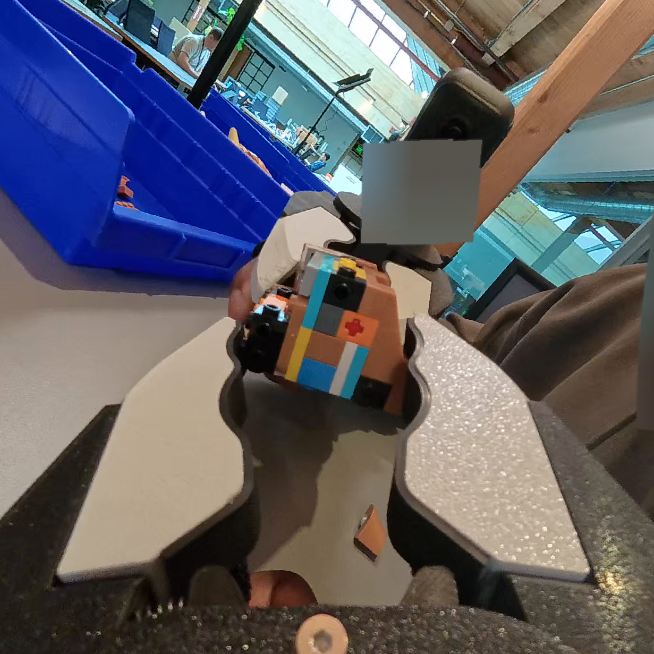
Operator: Does the camera see the point at column 474, row 275 from a shorter distance than the point at column 483, row 606? (yes/no)
Robot: No
Operator: Under 11 cm from the camera, the point at column 79, row 231? (yes/no)
Robot: No
Operator: How far back from the lens is the point at column 595, row 120?
Robot: 425 cm
